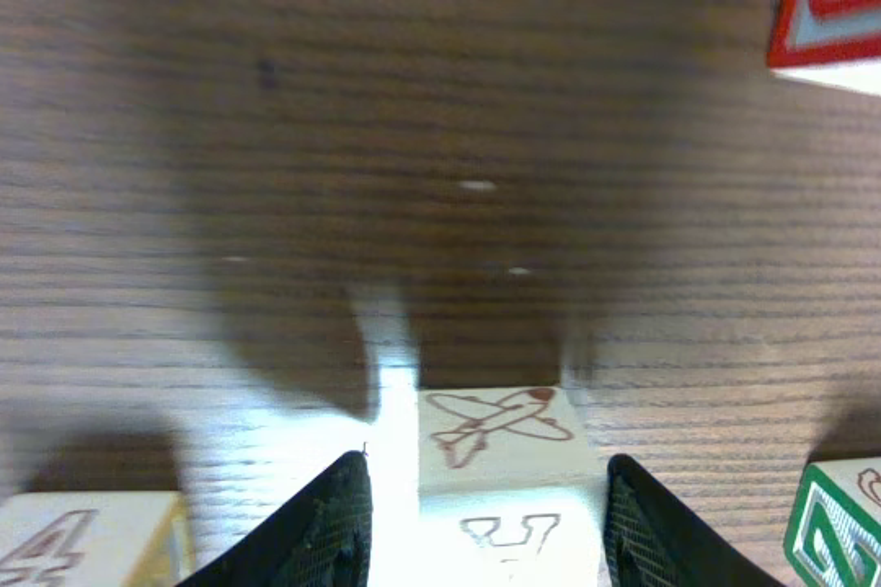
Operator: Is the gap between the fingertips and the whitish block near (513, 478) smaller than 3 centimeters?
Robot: Yes.
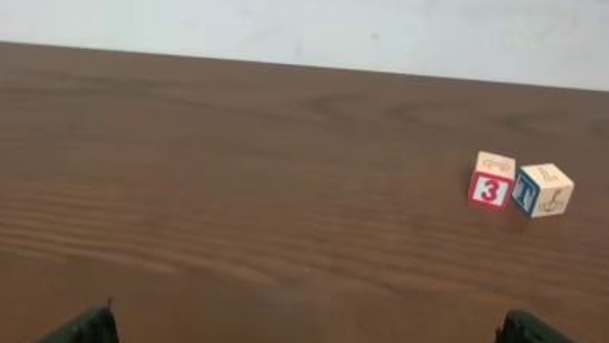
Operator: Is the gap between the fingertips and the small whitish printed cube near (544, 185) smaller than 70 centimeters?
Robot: Yes.
